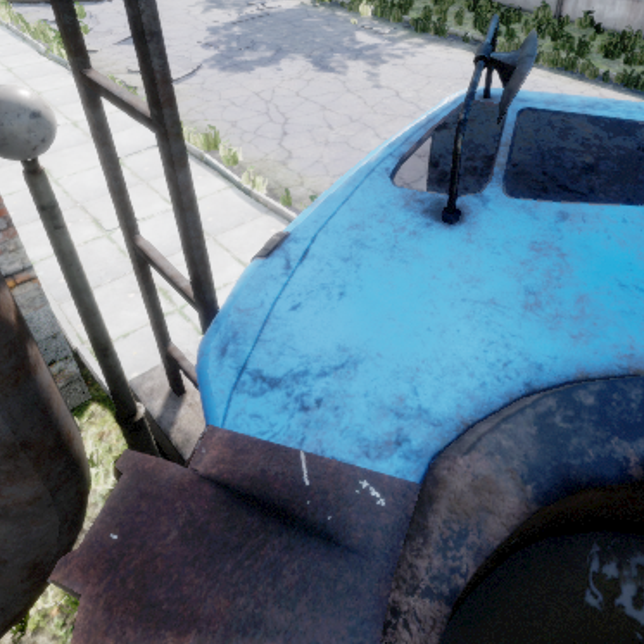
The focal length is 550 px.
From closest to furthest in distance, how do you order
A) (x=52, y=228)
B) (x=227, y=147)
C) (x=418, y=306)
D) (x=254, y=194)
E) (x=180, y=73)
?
(x=418, y=306) < (x=52, y=228) < (x=254, y=194) < (x=227, y=147) < (x=180, y=73)

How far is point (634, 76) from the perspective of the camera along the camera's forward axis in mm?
10886

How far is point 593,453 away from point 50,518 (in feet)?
8.79

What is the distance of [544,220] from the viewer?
2.02 m

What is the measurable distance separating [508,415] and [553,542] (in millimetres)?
580

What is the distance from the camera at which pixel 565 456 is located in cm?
144

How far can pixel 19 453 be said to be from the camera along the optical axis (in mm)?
2707

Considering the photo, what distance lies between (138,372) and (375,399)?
4666 mm

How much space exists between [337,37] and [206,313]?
13512 mm

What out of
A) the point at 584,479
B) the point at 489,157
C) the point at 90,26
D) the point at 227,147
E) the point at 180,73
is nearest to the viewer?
the point at 584,479

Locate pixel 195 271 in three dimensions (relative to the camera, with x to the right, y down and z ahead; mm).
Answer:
(-647, -279, 2962)

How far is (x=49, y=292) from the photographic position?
663 cm

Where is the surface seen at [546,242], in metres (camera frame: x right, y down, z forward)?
(0.83, -0.30, 1.95)

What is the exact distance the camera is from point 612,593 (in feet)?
5.63

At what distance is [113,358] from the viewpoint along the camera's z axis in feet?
11.3

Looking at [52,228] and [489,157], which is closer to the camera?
[52,228]

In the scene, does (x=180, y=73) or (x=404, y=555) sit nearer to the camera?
(x=404, y=555)

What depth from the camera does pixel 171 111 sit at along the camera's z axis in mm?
2347

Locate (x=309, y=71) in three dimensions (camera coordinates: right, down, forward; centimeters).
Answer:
(-26, -582, 1223)

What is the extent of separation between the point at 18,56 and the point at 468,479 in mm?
15819

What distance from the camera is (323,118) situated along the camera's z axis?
10298mm

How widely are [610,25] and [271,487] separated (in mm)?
17553

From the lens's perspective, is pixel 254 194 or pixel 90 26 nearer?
pixel 254 194
